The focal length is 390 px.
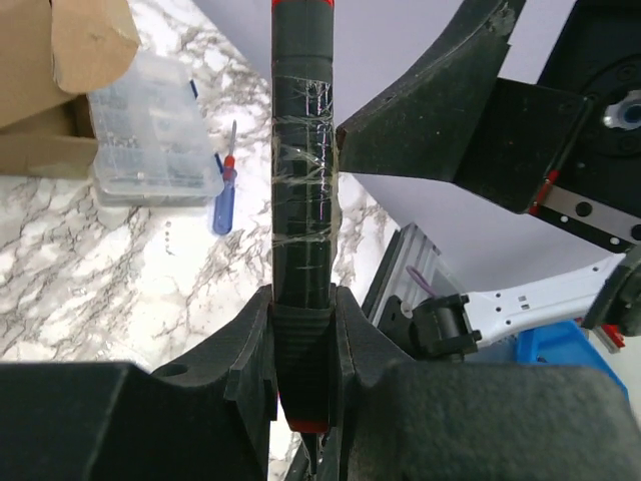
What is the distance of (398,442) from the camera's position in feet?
0.113

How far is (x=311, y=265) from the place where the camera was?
4.32 inches

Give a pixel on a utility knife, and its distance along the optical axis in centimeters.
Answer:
(300, 190), 10.7 centimeters

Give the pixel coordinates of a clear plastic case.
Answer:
[150, 140]

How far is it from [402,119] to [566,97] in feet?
0.214

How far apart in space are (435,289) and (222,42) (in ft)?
1.944

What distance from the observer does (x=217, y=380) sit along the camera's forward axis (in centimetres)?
6.1

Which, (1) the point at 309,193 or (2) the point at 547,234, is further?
(2) the point at 547,234

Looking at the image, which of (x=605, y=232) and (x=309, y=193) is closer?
(x=309, y=193)

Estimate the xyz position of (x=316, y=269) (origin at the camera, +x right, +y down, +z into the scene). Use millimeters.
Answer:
(-2, 7, 111)

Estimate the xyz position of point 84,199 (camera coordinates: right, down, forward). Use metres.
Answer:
(-0.247, -0.047, 0.401)

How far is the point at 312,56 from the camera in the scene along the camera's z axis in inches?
4.07

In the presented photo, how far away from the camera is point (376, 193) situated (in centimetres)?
77.4

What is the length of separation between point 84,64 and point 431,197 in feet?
2.026

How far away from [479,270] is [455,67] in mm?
721

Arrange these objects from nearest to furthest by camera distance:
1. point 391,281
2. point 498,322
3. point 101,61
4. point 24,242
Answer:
point 101,61
point 24,242
point 498,322
point 391,281

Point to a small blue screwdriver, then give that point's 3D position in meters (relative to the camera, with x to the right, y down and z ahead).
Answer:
[224,195], at (-0.127, -0.063, 0.504)

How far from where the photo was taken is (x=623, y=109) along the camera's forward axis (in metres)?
0.147

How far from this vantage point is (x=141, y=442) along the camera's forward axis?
3.8cm

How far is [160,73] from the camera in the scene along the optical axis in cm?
48.7
